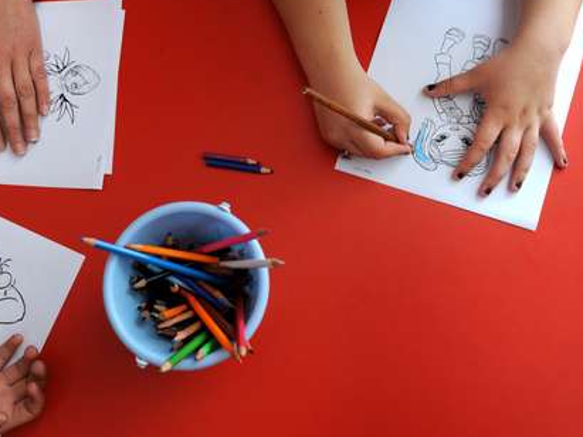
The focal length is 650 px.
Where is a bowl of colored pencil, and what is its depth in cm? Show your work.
Location: (186, 285)
Edge pixels: (119, 338), (264, 230)
Span in pixels = sqrt((264 - 119)^2 + (338 - 230)^2) = 181 px
Real span: about 17.3 cm
Depth = focal length * real span / span in pixels = 650 * 17.3 / 181 = 62.1 cm
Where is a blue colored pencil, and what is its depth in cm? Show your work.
Location: (155, 261)
Edge pixels: (82, 239), (224, 283)
Span in pixels = sqrt((224 - 82)^2 + (283 - 239)^2) = 149 px
Real span: about 13.9 cm
Depth = focal length * real span / span in pixels = 650 * 13.9 / 149 = 60.6 cm
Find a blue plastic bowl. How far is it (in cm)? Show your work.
Location: (186, 231)
Edge pixels: (124, 344), (229, 207)
Span in pixels = sqrt((229 - 124)^2 + (344 - 207)^2) = 173 px
Real span: about 16.6 cm
Depth = focal length * real span / span in pixels = 650 * 16.6 / 173 = 62.4 cm
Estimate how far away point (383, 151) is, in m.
0.740
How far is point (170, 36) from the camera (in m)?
0.813
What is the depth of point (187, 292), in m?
0.625
